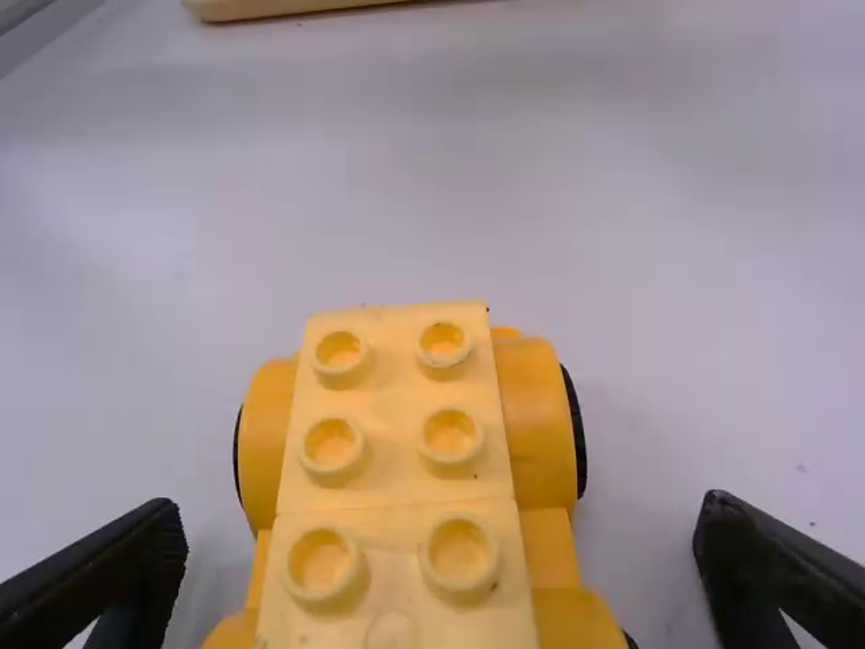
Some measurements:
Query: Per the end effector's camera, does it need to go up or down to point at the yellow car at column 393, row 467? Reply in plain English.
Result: Camera frame says up.
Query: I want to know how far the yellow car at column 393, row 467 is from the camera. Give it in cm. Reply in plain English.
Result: Roughly 7.0 centimetres from the viewpoint.
